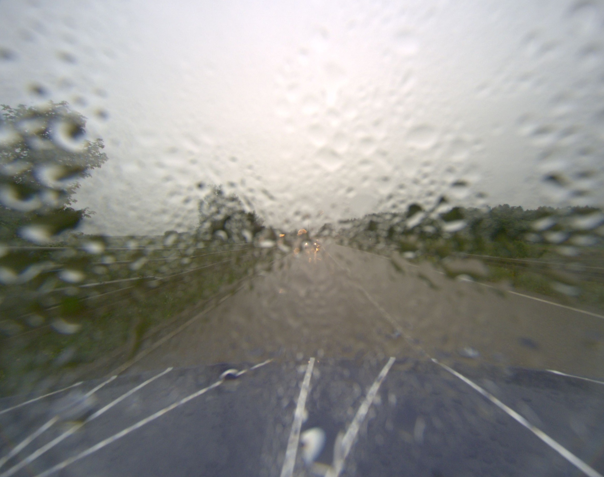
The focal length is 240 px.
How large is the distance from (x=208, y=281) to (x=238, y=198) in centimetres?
1928

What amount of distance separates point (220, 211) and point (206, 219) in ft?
6.01

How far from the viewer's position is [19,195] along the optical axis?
862cm

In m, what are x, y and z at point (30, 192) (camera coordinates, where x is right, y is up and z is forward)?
(-9.62, 1.63, 8.94)

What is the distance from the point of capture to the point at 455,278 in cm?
859

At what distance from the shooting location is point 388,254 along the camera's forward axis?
18.9 m

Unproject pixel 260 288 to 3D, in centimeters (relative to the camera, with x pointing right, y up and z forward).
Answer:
(-138, -170, 808)

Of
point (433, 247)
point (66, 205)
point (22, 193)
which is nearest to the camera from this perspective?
point (22, 193)

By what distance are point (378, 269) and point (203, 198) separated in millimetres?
19935

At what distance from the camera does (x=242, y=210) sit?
27.4 m

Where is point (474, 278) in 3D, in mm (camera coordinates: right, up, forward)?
(6208, -1443, 8212)

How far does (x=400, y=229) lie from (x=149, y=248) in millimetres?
27465

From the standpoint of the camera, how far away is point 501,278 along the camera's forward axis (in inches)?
300

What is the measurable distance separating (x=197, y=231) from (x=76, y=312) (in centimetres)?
2268

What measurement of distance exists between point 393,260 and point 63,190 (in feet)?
53.3

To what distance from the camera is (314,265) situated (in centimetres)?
1418

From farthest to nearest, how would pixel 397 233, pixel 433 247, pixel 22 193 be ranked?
pixel 397 233 > pixel 433 247 > pixel 22 193

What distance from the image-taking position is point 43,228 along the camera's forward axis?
876 cm

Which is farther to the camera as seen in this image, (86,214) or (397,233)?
(397,233)

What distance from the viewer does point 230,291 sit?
7.45m

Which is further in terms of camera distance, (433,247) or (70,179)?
(433,247)

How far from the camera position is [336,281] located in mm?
8962
